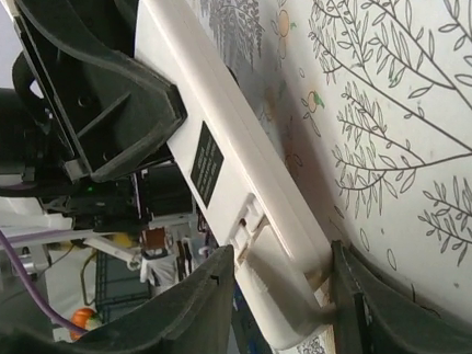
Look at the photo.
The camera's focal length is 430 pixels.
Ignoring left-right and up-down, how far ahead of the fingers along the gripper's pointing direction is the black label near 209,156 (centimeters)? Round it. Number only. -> 3
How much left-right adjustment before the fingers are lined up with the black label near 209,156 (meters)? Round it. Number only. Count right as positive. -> -0.03
